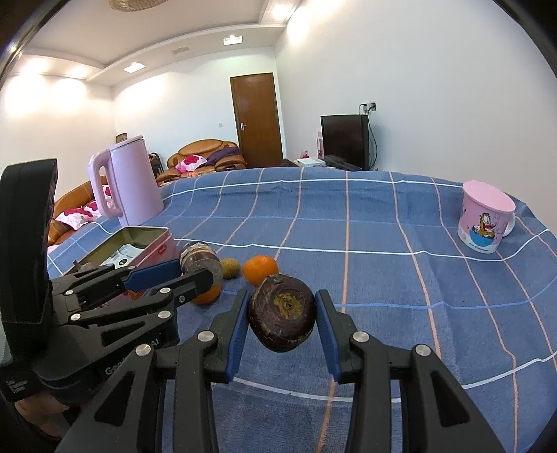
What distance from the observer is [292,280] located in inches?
4.44

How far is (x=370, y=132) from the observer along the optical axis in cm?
138.7

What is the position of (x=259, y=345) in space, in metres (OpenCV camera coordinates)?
(-0.018, 0.089, 0.166)

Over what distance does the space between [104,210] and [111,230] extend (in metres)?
0.10

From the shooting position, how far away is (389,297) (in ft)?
0.61

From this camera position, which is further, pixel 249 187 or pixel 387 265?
pixel 249 187

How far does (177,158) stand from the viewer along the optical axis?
3343mm

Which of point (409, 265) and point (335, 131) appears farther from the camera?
point (335, 131)

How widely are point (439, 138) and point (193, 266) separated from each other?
1.29m

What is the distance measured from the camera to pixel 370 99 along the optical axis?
1.29 metres

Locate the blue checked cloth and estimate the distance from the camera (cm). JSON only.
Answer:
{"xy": [383, 279], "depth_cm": 21.2}

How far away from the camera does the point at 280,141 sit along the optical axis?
13.598ft

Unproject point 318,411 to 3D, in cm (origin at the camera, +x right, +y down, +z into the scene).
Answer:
(2.6, 11.7, 10.9)

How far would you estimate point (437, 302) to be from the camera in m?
0.16

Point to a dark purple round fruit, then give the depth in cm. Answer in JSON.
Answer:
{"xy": [282, 315], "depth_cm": 9.9}

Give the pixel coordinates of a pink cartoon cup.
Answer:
(484, 215)

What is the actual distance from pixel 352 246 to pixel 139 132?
4.71 metres

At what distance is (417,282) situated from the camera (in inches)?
7.66

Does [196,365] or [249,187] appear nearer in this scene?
[196,365]

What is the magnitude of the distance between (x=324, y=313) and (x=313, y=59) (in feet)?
9.35
